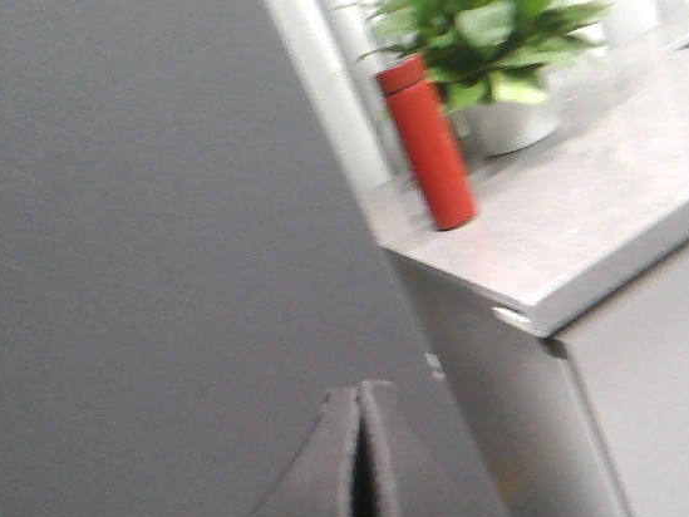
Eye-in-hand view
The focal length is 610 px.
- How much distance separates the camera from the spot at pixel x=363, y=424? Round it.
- about 4 in
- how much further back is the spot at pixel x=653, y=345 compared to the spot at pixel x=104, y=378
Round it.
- about 11 in
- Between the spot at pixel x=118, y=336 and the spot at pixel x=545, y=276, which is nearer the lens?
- the spot at pixel x=118, y=336
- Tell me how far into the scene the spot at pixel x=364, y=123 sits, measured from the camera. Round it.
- about 45 in
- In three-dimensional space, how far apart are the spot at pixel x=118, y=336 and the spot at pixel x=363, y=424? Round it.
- about 13 in
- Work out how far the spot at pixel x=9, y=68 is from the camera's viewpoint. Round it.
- about 13 in
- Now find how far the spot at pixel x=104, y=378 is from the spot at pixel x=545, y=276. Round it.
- about 17 in
